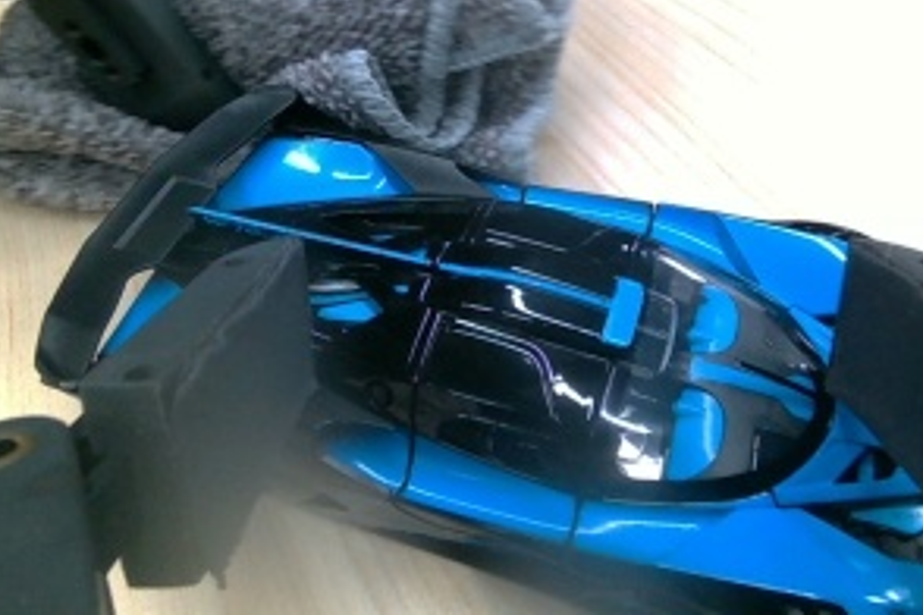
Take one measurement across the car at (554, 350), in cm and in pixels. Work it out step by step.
Physical span ≈ 5.9 cm
Edges: (507, 551), (591, 197)
Span in the image = √((591 - 507)² + (551 - 197)²) = 364 px
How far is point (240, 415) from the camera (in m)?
0.072
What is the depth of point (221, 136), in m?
0.127
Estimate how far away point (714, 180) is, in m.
0.156
